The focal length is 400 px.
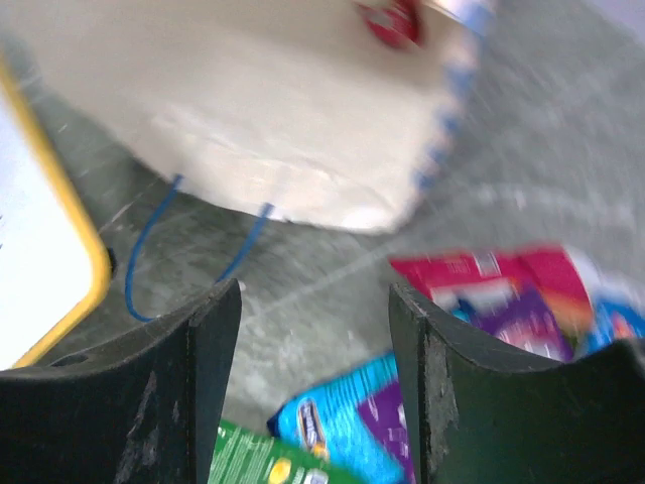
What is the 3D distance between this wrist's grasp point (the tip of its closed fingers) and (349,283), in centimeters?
18.4

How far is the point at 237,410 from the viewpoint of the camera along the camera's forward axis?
298mm

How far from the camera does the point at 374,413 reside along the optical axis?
0.246 meters

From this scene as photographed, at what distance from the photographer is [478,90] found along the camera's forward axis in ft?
1.296

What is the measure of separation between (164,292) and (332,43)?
27.9cm

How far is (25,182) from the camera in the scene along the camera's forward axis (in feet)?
0.629

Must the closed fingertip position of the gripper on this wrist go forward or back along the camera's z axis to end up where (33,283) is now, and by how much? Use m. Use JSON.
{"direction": "forward", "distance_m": 0.046}

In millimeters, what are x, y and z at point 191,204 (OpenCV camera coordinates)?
(-116, -29, 332)

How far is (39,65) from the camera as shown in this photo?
346 mm

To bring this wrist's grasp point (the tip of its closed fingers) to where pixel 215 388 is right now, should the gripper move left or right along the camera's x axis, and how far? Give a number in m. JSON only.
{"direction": "left", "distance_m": 0.030}

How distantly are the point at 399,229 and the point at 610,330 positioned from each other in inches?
6.79

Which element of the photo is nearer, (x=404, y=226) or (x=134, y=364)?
(x=134, y=364)

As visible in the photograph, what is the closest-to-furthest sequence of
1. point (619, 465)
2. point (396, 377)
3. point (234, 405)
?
point (619, 465), point (396, 377), point (234, 405)

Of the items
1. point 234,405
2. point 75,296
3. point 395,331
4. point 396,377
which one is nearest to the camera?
point 395,331

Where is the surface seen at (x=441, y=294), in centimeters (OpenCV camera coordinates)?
(8.1, 4.1, 28.9)

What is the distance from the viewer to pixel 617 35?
435 millimetres

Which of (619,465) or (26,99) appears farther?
(26,99)

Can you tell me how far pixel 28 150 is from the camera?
0.623 feet

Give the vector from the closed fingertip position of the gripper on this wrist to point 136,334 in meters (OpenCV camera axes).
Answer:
(-0.042, 0.005, -0.058)

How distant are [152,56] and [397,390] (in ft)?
1.156

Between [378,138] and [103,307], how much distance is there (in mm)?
272

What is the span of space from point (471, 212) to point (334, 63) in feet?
0.634

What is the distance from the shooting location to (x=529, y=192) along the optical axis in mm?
374

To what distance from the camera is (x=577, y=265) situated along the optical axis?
0.922ft

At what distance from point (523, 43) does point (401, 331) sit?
422 millimetres

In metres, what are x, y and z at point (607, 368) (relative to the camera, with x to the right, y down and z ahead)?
(0.026, 0.012, 0.037)

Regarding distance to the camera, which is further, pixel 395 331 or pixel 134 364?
pixel 395 331
